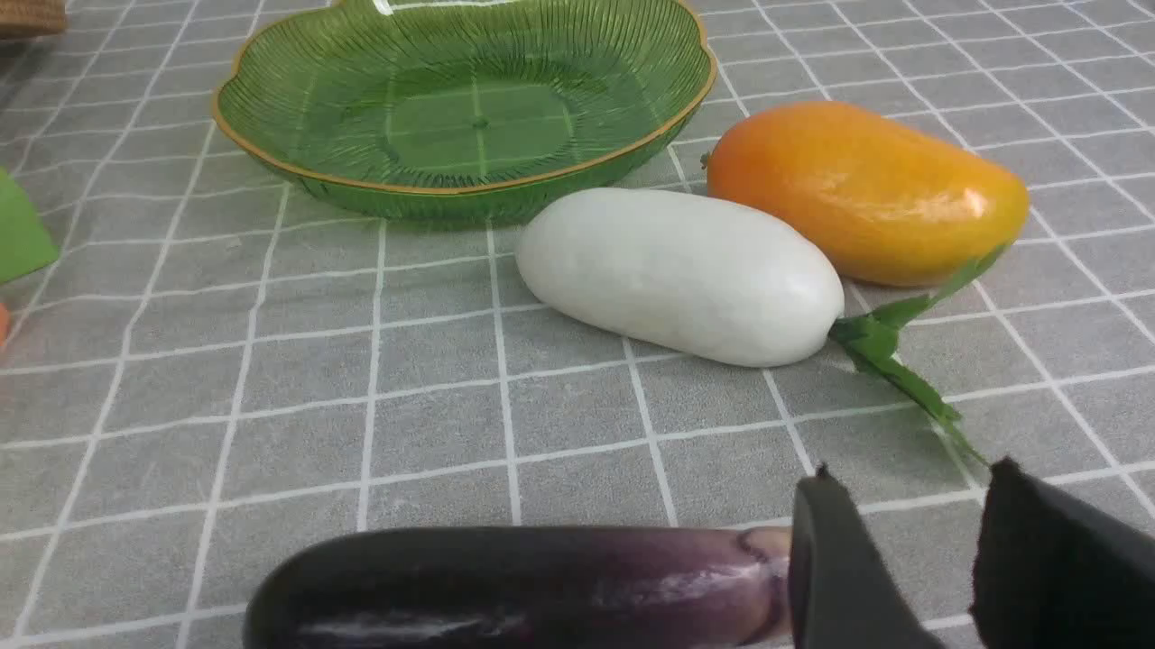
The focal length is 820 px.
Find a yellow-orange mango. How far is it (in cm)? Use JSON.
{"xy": [866, 194], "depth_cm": 30.0}
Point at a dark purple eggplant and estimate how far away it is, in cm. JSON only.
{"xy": [541, 586], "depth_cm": 18.6}
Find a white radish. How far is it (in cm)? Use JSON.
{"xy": [685, 276], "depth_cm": 27.5}
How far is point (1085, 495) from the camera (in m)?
0.252
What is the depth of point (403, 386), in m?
0.298
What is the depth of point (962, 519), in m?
0.247
